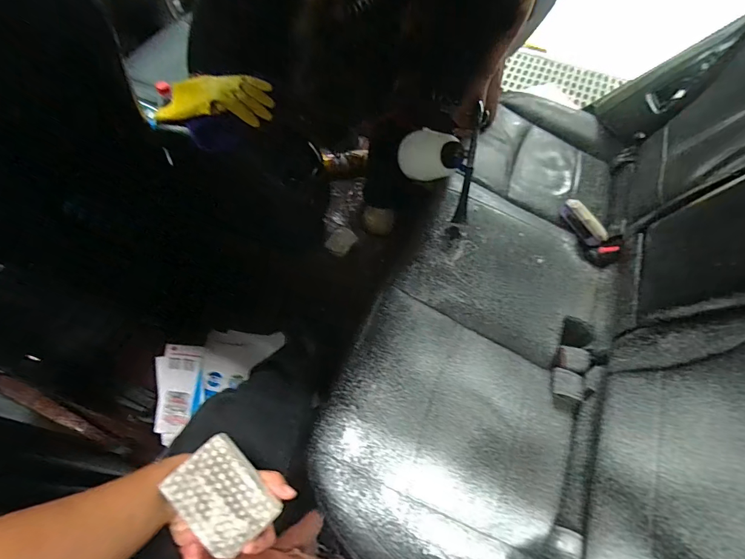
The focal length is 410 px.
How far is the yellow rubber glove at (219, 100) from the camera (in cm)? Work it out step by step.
Opposite edges: (157, 110), (272, 115)
Actual size ≈ 24.7 cm
Apparent size = √((272 - 157)² + (115 - 110)²) = 115 px
Distance = focal length × actual size / apparent size = 410 × 24.7 / 115 = 88.1 cm
